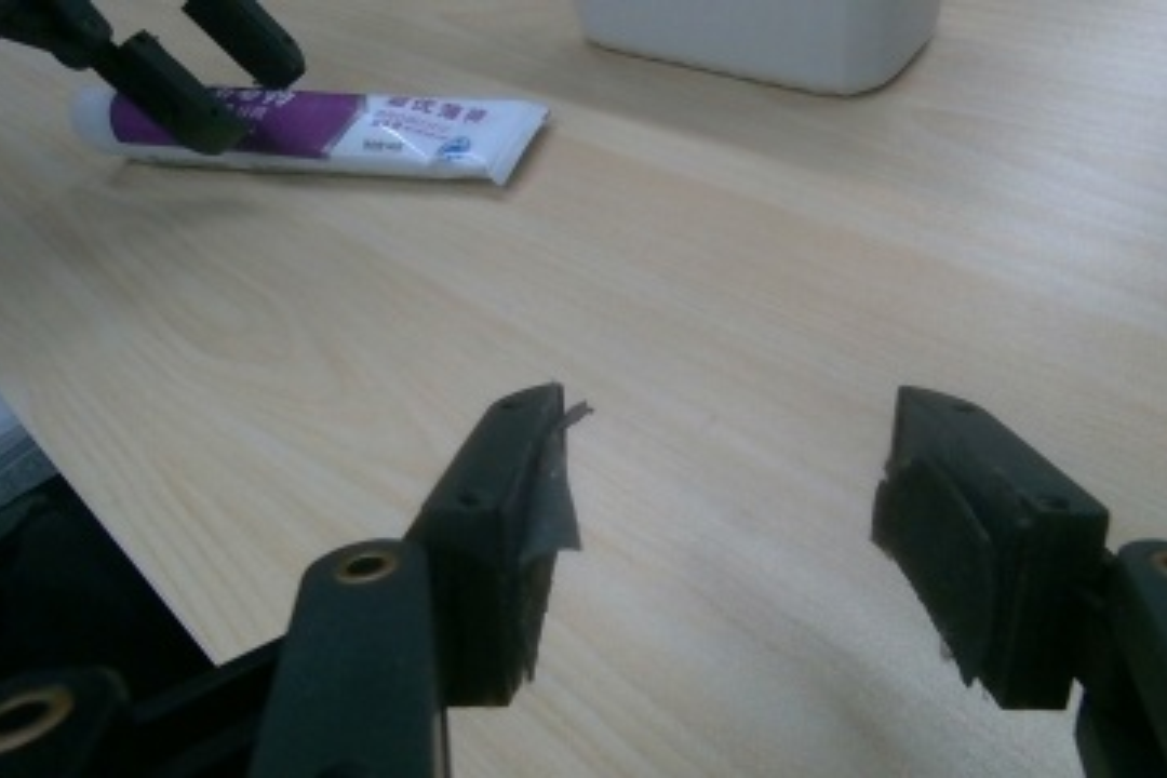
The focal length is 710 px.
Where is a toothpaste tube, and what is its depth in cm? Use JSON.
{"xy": [319, 131], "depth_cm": 26.5}
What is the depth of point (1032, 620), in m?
0.072
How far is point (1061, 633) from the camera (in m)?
0.073
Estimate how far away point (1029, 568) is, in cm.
7.1
